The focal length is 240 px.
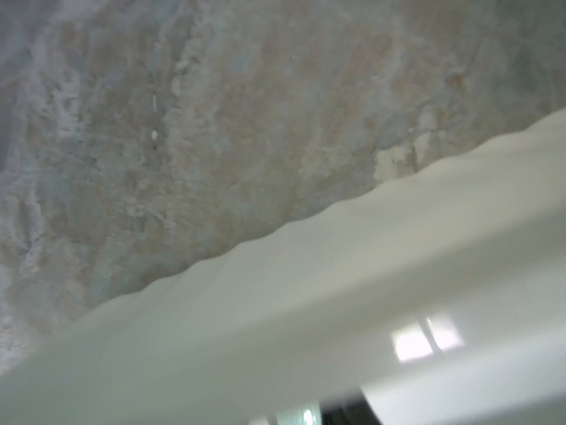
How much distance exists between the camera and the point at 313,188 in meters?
0.08

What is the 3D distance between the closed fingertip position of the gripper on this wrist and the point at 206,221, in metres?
0.06

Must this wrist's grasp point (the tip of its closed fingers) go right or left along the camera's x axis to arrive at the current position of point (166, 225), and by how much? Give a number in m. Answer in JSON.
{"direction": "left", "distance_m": 0.042}

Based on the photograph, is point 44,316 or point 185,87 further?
point 44,316

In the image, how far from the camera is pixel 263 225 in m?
0.09

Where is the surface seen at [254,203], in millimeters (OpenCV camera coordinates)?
(-10, -3, 83)

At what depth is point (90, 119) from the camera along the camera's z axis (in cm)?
7.8

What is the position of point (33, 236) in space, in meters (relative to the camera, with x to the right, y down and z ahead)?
(-0.092, 0.008, 0.087)

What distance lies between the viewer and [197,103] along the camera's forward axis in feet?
0.25

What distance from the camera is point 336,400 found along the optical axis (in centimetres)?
7.0

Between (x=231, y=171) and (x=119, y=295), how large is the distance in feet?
0.21

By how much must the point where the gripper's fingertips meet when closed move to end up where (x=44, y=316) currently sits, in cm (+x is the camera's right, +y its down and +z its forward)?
(-9.7, -1.2, 0.2)

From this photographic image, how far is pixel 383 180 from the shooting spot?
0.08 metres

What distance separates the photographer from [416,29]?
7.0cm

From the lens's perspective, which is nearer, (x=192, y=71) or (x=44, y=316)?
(x=192, y=71)

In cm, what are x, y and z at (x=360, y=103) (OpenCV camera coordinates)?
(2.4, -3.2, 7.5)

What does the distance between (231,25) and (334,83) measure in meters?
0.03

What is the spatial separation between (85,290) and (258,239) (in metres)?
0.07

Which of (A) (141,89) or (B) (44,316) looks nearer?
(A) (141,89)

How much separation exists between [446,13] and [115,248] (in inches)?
5.05

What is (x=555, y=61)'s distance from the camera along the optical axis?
0.232 ft

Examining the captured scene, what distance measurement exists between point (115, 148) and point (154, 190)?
0.056 ft

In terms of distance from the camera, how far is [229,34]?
7.1 centimetres

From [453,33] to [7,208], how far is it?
156 millimetres
